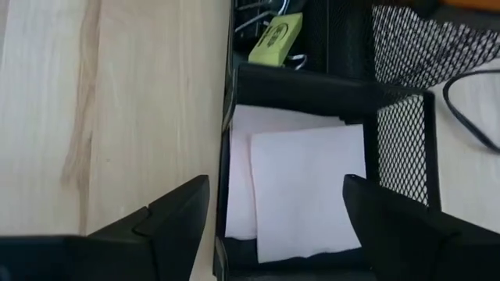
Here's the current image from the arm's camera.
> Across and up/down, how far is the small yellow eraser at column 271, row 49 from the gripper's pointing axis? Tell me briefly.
Go 0.1 centimetres right and 5.4 centimetres up.
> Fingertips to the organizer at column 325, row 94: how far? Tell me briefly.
It measures 6.3 centimetres.
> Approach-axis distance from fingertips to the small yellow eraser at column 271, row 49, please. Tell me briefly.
Around 6.3 centimetres forward.
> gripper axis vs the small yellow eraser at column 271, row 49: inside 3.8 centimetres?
No.
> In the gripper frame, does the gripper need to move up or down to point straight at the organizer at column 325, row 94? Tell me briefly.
It's up in the gripper's frame.
